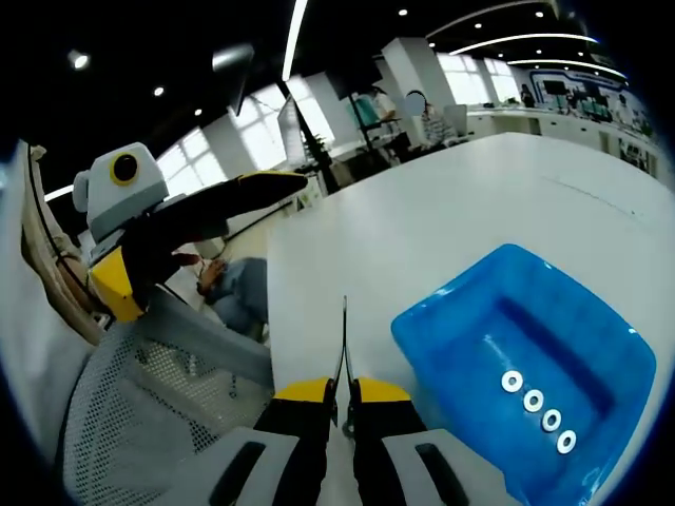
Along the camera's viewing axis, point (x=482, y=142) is 61.3 cm out.
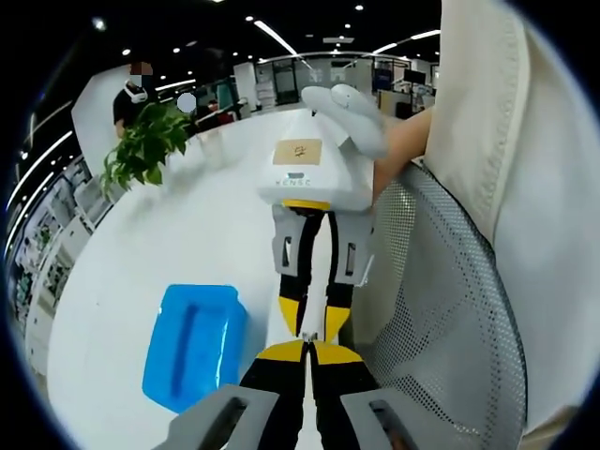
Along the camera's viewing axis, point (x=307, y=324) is 23.5 cm out.
